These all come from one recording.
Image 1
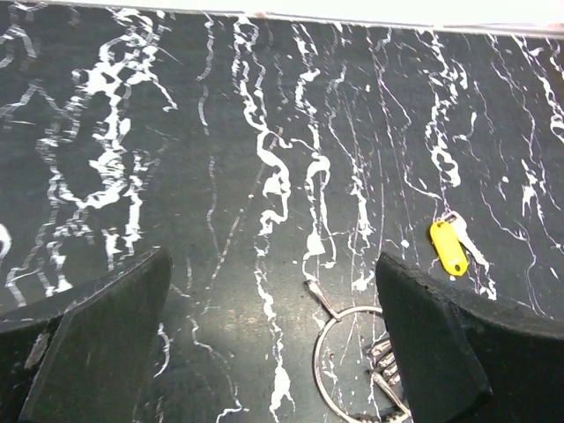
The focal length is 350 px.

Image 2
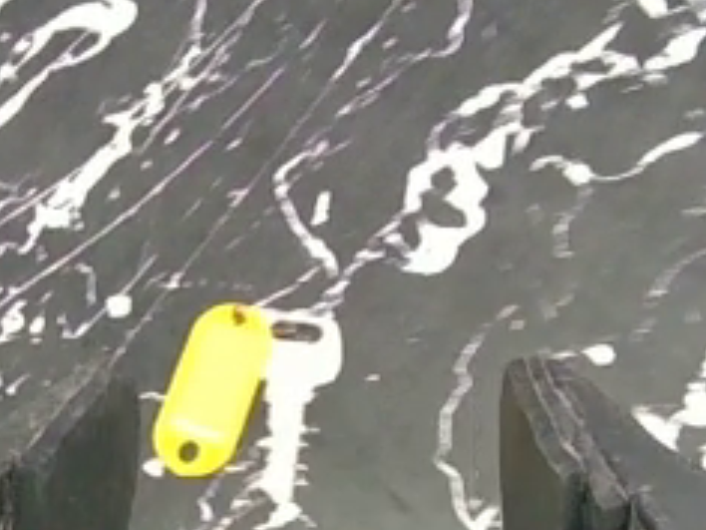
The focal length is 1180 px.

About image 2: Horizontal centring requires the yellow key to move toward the right.
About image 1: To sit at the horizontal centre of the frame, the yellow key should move left.
